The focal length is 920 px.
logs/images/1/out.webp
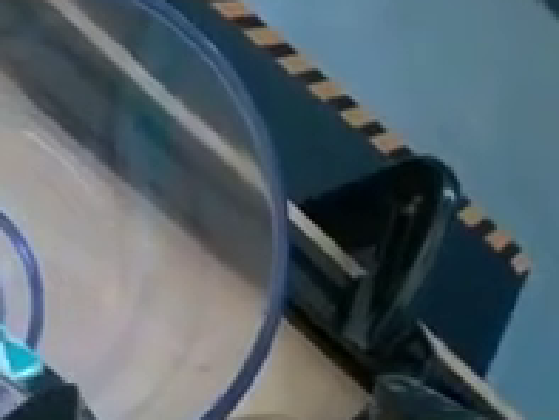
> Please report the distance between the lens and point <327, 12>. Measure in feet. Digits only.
5.2
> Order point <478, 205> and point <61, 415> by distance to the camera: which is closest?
point <61, 415>
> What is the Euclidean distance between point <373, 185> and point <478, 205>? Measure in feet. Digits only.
4.5
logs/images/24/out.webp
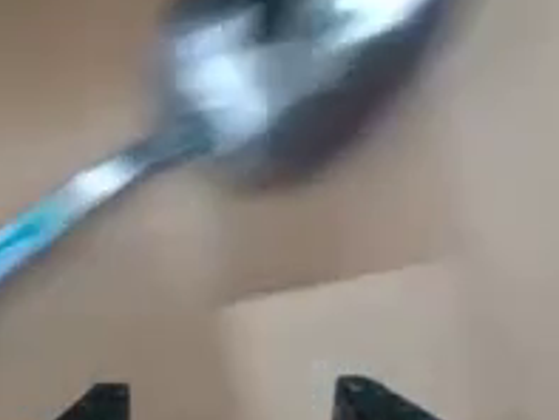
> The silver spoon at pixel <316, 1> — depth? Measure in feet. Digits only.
0.5
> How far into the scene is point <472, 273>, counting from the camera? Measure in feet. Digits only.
0.6
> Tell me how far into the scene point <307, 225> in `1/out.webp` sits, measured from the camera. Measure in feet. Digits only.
1.1
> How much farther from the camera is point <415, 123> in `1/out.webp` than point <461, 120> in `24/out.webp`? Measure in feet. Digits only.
4.8
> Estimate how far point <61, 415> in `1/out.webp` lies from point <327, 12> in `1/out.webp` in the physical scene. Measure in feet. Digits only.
5.1
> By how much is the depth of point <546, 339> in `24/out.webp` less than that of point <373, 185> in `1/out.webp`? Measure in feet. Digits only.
0.5
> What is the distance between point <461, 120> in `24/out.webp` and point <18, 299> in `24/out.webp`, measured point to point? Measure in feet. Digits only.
0.3
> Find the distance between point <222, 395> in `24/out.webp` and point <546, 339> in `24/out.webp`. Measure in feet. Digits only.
0.2
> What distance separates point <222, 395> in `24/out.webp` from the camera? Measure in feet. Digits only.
0.6
